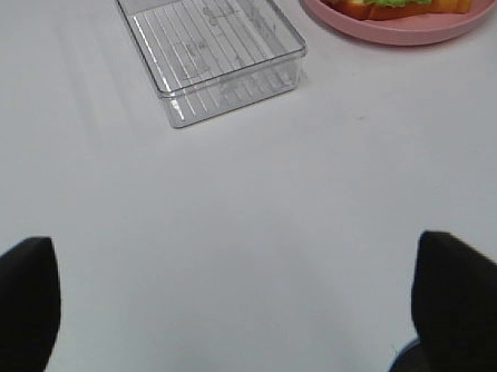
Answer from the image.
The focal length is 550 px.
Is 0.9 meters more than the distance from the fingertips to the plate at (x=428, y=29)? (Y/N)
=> Y
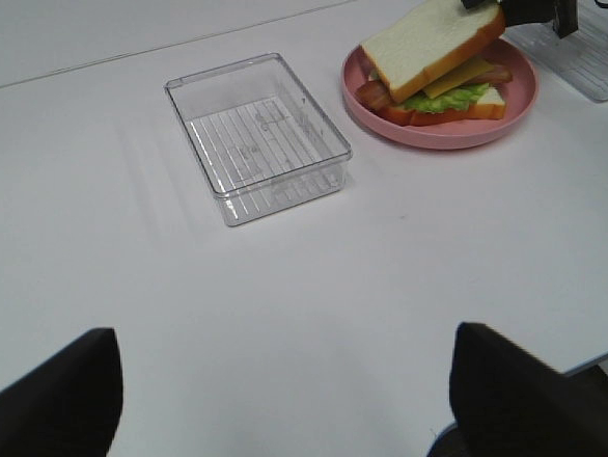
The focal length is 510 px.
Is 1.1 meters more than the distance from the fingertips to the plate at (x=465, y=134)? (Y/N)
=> Y
